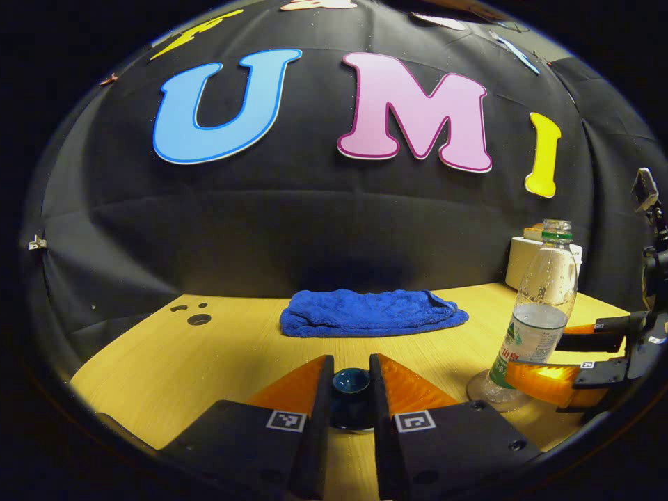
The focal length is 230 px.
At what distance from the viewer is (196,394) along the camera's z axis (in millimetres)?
191

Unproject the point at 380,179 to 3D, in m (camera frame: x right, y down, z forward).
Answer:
(0.088, -0.156, 0.405)

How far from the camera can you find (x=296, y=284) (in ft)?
1.676

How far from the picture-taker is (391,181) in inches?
16.01

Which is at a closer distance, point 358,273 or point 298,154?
point 298,154

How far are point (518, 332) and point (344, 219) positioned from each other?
1.210 ft

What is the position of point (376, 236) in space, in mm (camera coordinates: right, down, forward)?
(88, -34, 454)

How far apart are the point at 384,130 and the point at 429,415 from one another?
0.459 m

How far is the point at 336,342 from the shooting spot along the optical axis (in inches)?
13.85

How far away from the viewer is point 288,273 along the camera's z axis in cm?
49.4

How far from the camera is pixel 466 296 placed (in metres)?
0.471

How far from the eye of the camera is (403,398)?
0.082 metres

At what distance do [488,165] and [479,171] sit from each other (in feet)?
0.120

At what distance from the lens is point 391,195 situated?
1.371 ft

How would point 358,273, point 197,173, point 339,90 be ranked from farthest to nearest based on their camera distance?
point 358,273
point 197,173
point 339,90

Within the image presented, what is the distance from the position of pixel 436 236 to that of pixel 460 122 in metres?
0.303

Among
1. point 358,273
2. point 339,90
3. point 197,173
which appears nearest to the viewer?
point 339,90

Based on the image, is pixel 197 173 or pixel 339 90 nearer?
pixel 339 90

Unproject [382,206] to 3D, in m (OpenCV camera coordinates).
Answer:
(0.095, -0.100, 0.427)

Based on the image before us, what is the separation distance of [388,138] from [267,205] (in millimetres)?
278

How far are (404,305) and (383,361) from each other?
1.073 ft

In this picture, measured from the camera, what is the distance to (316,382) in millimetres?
105
